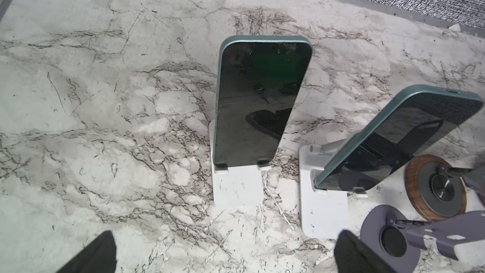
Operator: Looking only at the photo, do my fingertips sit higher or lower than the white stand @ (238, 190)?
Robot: lower
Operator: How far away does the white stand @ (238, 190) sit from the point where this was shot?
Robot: 28.7 cm
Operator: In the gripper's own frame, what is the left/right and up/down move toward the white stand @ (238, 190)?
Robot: 2.1 cm right, then 12.3 cm down
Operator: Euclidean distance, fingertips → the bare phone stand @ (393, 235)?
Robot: 32.0 cm
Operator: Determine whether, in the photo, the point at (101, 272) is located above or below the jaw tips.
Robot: below
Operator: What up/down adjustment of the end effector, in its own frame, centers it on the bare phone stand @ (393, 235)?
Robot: 18.1 cm down
